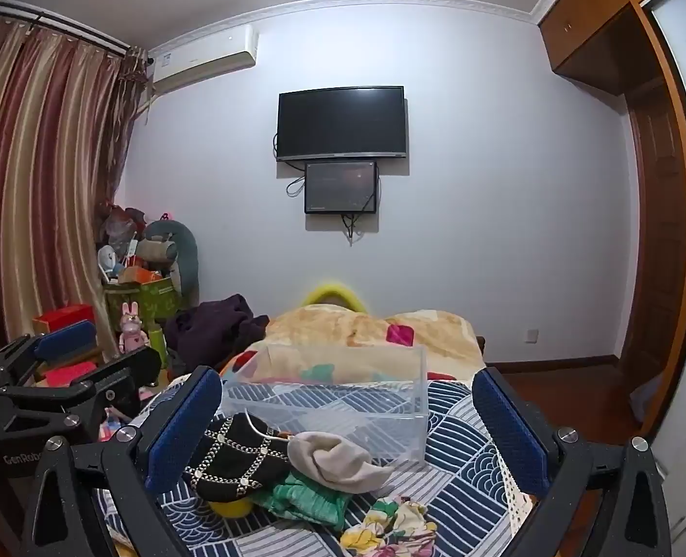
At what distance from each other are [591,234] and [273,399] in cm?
205.2

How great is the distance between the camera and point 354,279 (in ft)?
5.634

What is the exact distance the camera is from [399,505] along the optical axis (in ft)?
0.706

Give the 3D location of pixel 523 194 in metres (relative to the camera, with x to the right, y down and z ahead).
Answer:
(1.050, -0.501, 1.484)

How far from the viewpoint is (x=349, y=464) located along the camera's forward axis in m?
0.226

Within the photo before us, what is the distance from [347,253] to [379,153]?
0.588 m

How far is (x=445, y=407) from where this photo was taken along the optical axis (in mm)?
360

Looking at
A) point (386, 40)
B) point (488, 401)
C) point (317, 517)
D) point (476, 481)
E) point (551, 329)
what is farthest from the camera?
point (551, 329)

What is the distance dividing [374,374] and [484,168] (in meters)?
1.511

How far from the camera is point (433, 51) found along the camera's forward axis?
139.8 cm

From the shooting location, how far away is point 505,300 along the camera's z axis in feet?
5.292

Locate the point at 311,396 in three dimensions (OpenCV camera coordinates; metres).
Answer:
(-0.049, 0.183, 0.438)

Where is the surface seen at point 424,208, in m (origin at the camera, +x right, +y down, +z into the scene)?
(0.451, -0.391, 1.588)

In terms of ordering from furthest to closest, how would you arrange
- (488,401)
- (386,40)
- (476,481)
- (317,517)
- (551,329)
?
(551,329)
(386,40)
(476,481)
(317,517)
(488,401)

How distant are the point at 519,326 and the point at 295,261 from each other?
1.438 meters

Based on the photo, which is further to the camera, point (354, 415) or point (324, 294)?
point (324, 294)

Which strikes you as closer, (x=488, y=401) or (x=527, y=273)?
(x=488, y=401)

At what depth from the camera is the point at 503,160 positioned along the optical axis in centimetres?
146.7

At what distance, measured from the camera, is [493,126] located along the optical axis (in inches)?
56.63

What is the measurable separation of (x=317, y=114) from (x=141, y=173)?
1.402 metres

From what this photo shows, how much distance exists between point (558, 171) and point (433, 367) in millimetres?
1570

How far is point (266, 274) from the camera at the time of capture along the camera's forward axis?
70.28 inches

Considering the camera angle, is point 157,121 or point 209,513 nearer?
point 209,513
